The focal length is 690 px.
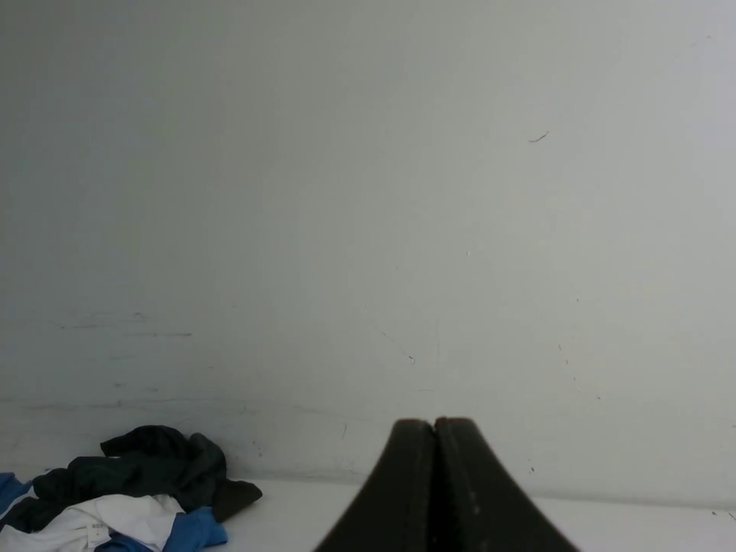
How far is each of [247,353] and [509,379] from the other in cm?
35.2

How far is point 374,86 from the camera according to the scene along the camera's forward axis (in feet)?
2.682

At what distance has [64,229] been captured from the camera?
975 millimetres

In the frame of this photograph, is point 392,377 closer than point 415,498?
No

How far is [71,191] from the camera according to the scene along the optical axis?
957mm

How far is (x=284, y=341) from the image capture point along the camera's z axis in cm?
93.2

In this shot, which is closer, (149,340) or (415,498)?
(415,498)

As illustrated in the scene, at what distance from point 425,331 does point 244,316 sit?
245 millimetres

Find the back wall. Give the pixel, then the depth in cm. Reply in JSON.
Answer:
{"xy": [399, 192], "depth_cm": 83.9}

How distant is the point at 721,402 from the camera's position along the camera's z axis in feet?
2.615

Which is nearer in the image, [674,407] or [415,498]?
[415,498]

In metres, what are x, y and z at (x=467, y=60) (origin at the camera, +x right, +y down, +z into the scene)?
(0.112, -0.242, 0.784)

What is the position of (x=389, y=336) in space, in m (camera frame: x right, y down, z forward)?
(0.028, 0.078, 0.890)

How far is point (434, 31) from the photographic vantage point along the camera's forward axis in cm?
78.7

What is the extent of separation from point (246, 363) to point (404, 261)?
0.267 m

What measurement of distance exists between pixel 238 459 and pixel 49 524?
11.57 inches

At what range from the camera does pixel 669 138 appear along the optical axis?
0.746 metres

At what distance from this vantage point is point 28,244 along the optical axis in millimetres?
996
